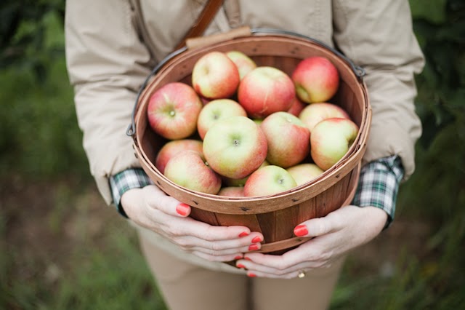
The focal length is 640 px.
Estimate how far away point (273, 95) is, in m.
0.818
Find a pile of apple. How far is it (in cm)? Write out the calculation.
Pixel: (250, 125)
Edge pixels: (157, 132), (349, 118)
Apparent span = √((349 - 157)² + (132 - 118)²) = 193 px
Actual span ≈ 24.7 cm
Depth = focal length × actual span / apparent span = 640 × 24.7 / 193 = 81.9 cm
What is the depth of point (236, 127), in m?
0.764
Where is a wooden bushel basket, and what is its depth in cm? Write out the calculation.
Pixel: (282, 203)
Edge pixels: (160, 63), (348, 203)
Apparent span = √((348 - 160)² + (203 - 63)²) = 234 px
Actual span ≈ 27.7 cm
Depth = focal length × actual span / apparent span = 640 × 27.7 / 234 = 75.8 cm
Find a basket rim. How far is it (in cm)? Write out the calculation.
Pixel: (326, 175)
Edge pixels: (134, 118), (365, 140)
Apparent span = √((365 - 134)² + (140 - 118)²) = 232 px
Actual span ≈ 26.5 cm
Depth = focal length × actual span / apparent span = 640 × 26.5 / 232 = 73.1 cm
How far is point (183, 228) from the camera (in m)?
0.738
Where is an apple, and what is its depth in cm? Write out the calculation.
Pixel: (235, 147)
Edge pixels: (203, 150), (266, 143)
Apparent span = √((266 - 203)² + (150 - 143)²) = 63 px
Actual span ≈ 7.5 cm
Depth = focal length × actual span / apparent span = 640 × 7.5 / 63 = 76.2 cm
